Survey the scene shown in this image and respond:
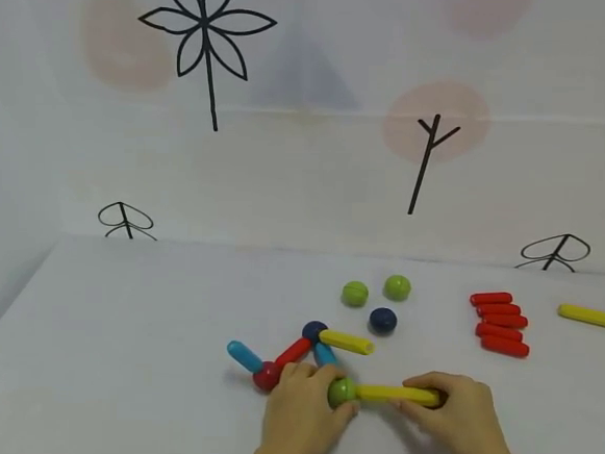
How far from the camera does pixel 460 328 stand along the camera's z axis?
0.645 metres

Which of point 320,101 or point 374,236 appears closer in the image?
point 320,101

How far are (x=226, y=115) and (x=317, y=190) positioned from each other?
0.167m

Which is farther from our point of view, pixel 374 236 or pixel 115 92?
pixel 374 236

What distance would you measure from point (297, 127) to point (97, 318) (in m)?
0.405

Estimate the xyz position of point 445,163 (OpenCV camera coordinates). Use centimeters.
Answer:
(17.3, -8.6, 60.5)

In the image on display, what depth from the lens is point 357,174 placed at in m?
0.627

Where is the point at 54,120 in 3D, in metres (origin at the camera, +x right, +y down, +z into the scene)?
(-0.317, -0.150, 0.596)

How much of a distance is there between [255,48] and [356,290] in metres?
0.367

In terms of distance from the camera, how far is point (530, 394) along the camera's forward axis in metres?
0.564

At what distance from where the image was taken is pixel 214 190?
0.676 m

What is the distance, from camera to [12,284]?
26.68 inches

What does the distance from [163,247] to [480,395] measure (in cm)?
49.4

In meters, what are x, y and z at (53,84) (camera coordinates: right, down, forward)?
(-0.299, -0.189, 0.556)

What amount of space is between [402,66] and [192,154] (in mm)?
286

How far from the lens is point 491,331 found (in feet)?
2.095

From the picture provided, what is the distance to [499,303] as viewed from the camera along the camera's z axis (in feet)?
2.204

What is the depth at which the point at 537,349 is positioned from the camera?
621mm

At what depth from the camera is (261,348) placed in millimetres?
657

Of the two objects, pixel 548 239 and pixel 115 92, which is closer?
pixel 115 92

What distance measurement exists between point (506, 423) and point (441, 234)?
0.270 m
